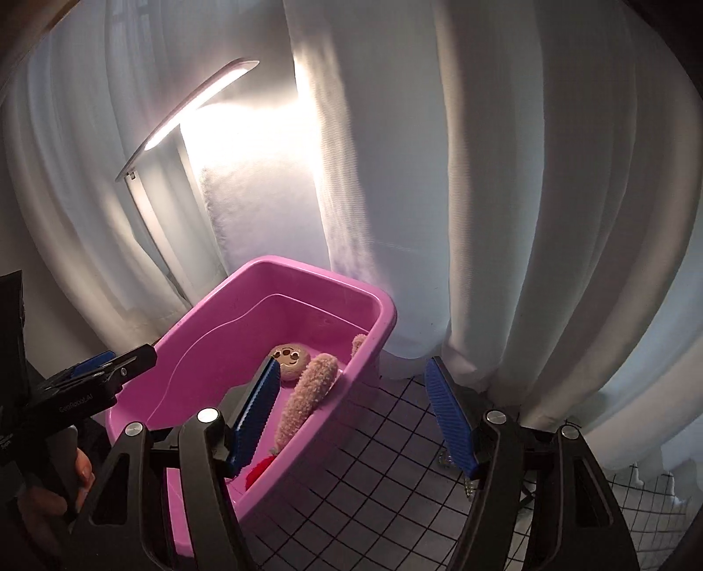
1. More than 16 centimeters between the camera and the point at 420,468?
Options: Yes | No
Yes
